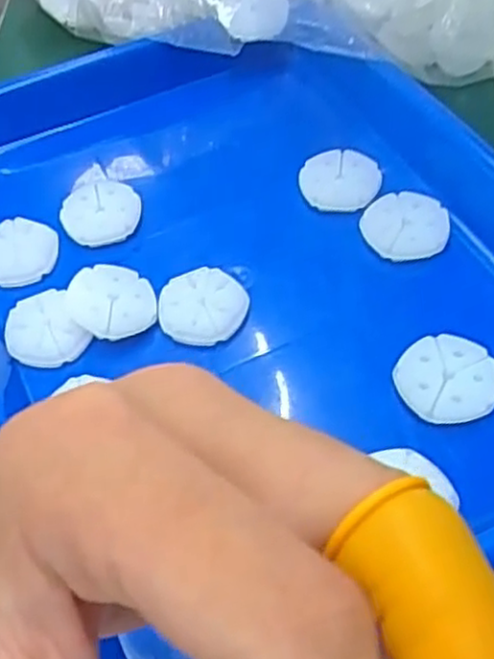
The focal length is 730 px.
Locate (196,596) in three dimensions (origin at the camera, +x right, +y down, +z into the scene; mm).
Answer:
(-6, 32, 86)

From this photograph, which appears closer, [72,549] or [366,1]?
[72,549]

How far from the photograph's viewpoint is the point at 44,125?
40.1 cm

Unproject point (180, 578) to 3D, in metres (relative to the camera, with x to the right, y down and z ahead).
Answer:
(-0.008, 0.030, 0.087)

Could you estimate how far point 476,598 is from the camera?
0.292 feet

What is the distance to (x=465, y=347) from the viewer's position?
0.936ft

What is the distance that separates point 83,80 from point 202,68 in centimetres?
6.6

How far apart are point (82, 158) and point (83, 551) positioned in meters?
0.367

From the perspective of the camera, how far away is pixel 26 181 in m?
0.429

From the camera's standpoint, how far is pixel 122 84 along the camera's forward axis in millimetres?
404

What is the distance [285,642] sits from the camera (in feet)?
0.266

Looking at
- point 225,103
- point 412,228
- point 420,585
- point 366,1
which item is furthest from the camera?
point 225,103

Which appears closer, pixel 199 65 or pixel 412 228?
pixel 412 228

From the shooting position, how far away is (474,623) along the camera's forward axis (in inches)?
3.45

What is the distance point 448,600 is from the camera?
0.090 m

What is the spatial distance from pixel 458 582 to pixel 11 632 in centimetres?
6.4

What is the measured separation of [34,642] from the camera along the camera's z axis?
10.3 centimetres

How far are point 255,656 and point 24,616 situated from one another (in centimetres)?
4.0

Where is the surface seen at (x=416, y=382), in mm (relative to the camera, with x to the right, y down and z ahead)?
(64, 20, 279)

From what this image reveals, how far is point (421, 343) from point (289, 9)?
21.4 cm

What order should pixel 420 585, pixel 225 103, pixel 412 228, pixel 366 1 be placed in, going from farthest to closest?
pixel 225 103, pixel 366 1, pixel 412 228, pixel 420 585

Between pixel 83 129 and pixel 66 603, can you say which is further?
pixel 83 129

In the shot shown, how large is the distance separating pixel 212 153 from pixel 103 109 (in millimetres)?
72
